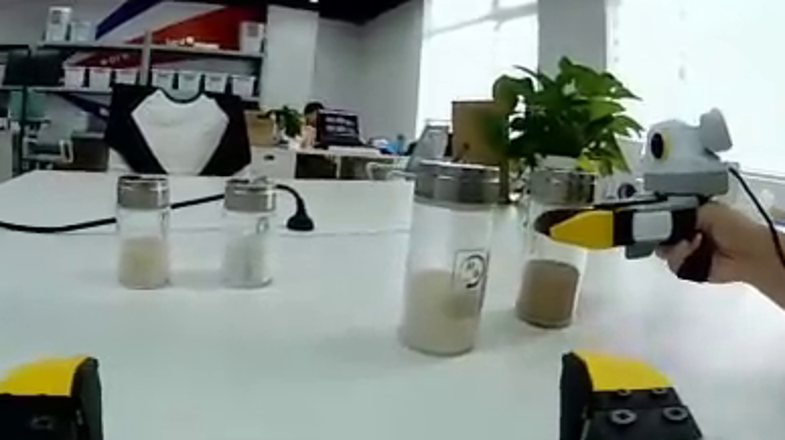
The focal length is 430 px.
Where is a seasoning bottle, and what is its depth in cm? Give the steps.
Location: (449, 254)
Opposite edges: (408, 254), (487, 263)
Apparent size = sqrt((487 - 408)^2 + (263 - 254)^2) = 80 px
Physical size: about 4.9 cm
Distance = focal length * physical size / apparent size = 430 * 4.9 / 80 = 26.3 cm
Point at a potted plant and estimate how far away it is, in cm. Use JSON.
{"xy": [556, 126], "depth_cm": 81.7}
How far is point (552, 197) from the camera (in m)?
0.283
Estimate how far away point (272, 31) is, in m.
5.191
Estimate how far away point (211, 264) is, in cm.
39.4
